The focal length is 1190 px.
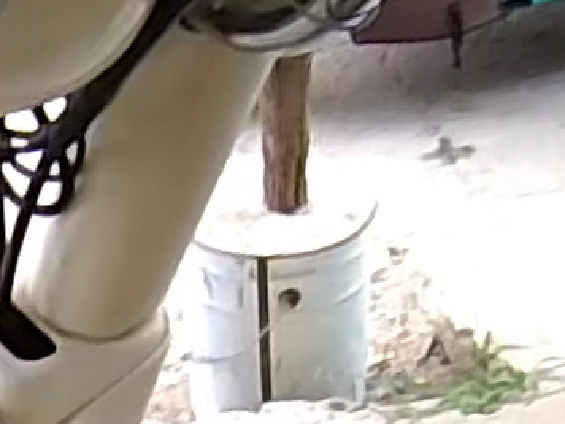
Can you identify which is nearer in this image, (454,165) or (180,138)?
(180,138)

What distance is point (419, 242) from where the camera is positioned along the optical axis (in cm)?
214.2

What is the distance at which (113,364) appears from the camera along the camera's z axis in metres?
0.49

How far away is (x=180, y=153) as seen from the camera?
449mm

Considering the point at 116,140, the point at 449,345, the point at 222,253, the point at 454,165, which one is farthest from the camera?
the point at 454,165

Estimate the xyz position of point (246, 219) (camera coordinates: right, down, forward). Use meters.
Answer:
(-0.049, 0.011, 1.614)

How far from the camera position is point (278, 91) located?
61.42 inches

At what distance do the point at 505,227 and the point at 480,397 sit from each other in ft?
2.10

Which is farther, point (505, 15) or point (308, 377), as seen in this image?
point (505, 15)

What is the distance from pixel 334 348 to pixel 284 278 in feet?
0.48

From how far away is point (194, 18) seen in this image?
15.82 inches

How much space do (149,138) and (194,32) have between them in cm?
5.4

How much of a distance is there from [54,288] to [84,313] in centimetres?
1.6

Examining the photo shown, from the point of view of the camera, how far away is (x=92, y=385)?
18.91 inches

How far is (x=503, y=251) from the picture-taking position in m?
2.04

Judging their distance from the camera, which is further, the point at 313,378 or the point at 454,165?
the point at 454,165

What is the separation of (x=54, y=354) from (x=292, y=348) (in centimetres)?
114.2

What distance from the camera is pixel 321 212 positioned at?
5.395 ft

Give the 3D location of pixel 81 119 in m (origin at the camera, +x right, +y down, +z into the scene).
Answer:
(-0.071, -0.033, 0.421)

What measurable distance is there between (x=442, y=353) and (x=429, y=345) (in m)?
0.05

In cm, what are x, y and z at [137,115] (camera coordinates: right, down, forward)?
(-5.3, -3.6, 43.5)

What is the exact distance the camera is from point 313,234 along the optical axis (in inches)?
62.07

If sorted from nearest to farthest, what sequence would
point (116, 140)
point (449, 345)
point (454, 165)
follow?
point (116, 140) < point (449, 345) < point (454, 165)
